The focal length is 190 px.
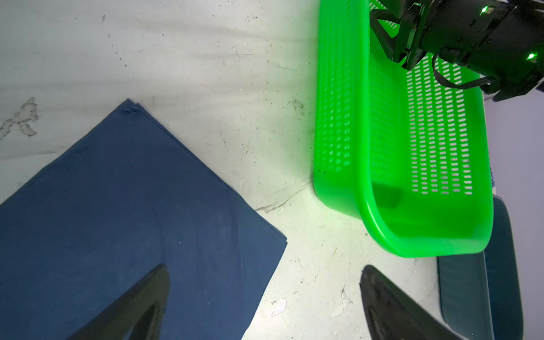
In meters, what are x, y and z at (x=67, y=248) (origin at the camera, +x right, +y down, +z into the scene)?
(-0.143, 0.054, 0.136)

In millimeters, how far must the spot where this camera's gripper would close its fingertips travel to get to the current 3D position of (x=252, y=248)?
108

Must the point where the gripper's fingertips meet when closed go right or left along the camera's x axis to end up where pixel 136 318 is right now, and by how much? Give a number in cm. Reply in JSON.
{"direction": "left", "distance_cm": 4.9}

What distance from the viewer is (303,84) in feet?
0.841

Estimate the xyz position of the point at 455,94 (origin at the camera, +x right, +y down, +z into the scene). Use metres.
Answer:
(0.285, -0.103, 0.289)

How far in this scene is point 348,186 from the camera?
0.176 meters

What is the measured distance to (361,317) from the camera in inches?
10.03

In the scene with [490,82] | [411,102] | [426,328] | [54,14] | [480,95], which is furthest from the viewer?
[411,102]

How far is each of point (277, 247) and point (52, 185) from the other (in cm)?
19.3

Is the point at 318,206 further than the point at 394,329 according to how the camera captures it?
Yes

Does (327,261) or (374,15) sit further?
(374,15)

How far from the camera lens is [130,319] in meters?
0.069

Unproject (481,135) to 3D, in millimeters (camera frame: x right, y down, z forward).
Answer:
(300, -42, 266)

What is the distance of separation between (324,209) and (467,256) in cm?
28.4

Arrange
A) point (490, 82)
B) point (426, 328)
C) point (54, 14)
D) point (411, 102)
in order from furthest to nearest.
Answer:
point (411, 102) → point (490, 82) → point (54, 14) → point (426, 328)

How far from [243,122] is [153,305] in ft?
0.540

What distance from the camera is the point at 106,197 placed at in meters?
0.149

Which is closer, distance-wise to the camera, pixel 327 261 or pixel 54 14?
pixel 54 14

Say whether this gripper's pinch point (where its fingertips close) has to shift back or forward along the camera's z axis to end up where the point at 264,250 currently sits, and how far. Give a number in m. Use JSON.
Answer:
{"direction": "forward", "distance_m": 0.109}

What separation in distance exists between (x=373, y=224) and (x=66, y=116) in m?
0.250

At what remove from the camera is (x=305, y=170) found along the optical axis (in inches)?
9.51

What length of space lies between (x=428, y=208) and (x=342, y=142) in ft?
0.726

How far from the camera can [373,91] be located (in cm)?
30.8

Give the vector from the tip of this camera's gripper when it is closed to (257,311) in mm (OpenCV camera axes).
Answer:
(-9, 84, 98)

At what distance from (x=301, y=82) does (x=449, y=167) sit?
9.93 inches

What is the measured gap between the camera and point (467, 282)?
31.4 centimetres

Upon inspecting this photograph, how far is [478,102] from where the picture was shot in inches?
10.67
